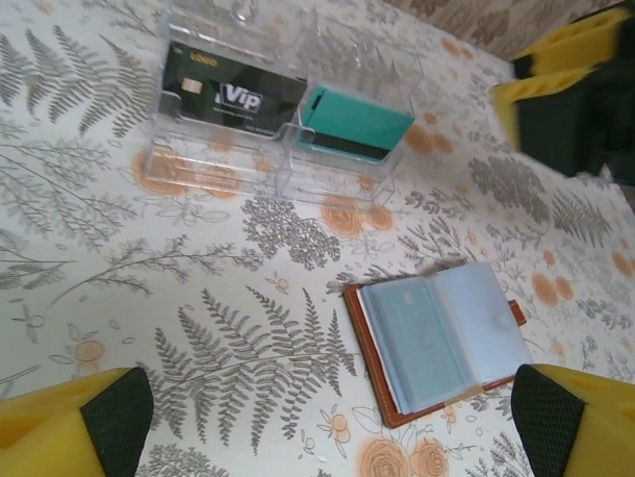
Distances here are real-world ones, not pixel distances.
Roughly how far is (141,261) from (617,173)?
0.885ft

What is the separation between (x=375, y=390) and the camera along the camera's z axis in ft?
0.93

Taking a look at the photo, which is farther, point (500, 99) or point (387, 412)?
point (387, 412)

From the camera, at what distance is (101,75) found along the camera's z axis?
30.0 centimetres

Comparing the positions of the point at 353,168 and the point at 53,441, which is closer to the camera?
the point at 53,441

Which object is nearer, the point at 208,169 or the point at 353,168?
the point at 208,169

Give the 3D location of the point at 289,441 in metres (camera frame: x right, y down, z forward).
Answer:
(-0.017, 0.122, 0.243)

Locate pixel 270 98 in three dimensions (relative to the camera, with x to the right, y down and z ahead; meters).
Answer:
(-0.033, -0.098, 0.284)

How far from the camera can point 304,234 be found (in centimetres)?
32.1

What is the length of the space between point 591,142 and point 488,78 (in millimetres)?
497

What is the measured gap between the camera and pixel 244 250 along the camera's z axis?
11.39 inches

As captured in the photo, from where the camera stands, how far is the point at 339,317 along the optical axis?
0.30 meters

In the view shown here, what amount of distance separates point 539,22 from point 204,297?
769 millimetres

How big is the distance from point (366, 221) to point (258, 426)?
19.2cm

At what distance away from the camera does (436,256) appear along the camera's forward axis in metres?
0.38

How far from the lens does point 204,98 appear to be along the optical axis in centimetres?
27.2

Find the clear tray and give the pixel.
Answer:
(248, 49)

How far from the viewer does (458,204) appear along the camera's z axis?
17.31 inches
